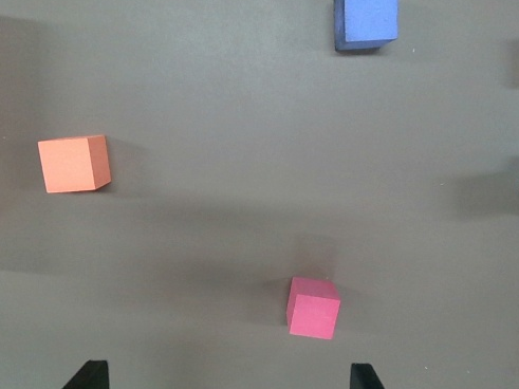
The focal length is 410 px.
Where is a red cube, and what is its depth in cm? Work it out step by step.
Pixel: (314, 309)
Opposite edges: (309, 336), (317, 279)
Size in pixels = √((317 - 309)² + (336 - 279)²) = 58 px
Physical size ≈ 7.8 cm
Distance = focal length · physical size / size in pixels = 410 · 7.8 / 58 = 55.1 cm
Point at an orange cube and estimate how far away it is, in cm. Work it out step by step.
Pixel: (75, 163)
Opposite edges: (41, 168), (109, 160)
Size in pixels = √((109 - 41)² + (168 - 160)²) = 68 px
Physical size ≈ 8.3 cm
Distance = focal length · physical size / size in pixels = 410 · 8.3 / 68 = 50.0 cm
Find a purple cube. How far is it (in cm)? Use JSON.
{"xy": [367, 14], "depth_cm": 44.7}
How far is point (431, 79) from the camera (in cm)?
52.3
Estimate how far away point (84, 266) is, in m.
0.58
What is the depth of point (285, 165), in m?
0.55
